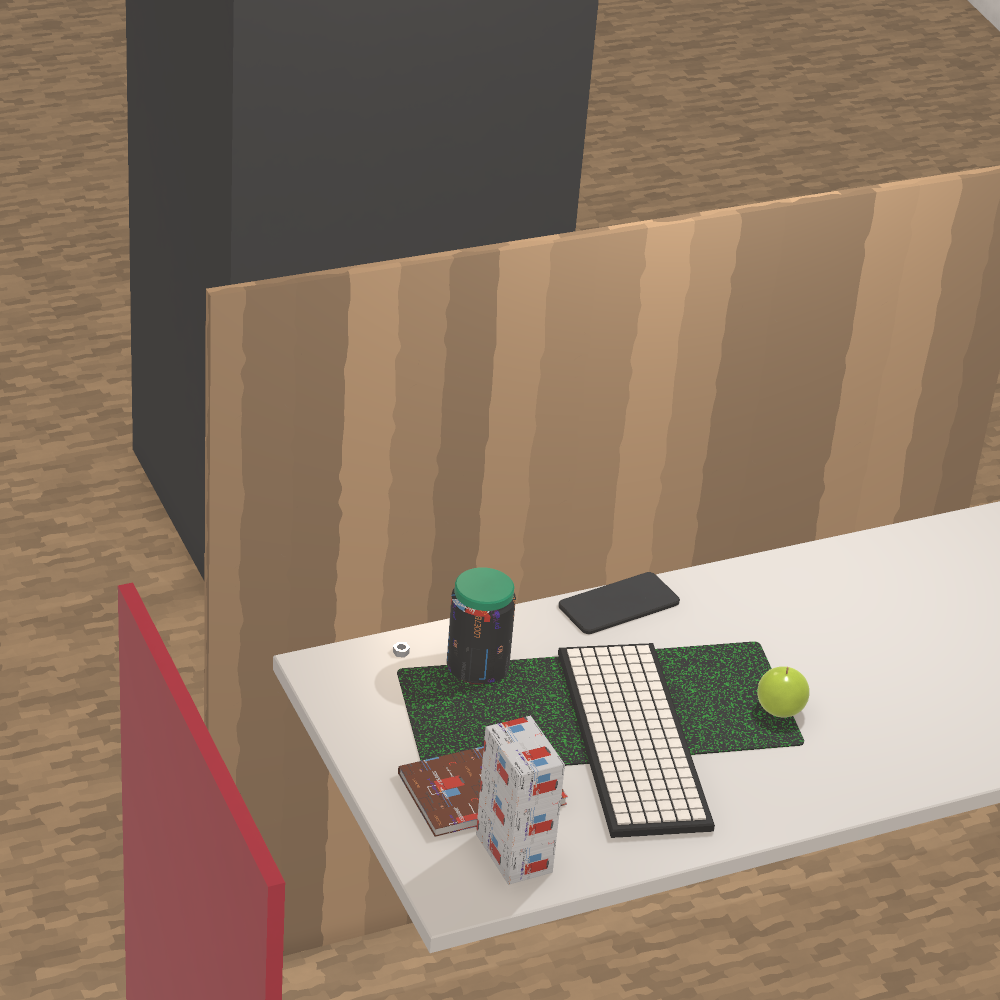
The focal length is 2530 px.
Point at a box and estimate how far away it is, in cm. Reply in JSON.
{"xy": [519, 799], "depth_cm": 293.6}
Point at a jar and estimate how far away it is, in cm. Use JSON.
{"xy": [481, 625], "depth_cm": 324.7}
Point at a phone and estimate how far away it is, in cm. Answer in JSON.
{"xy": [618, 602], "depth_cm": 346.7}
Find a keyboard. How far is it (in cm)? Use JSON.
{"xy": [634, 741], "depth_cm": 321.8}
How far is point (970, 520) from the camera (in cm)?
370.1
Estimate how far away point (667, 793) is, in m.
3.142
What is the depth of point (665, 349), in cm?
363.4
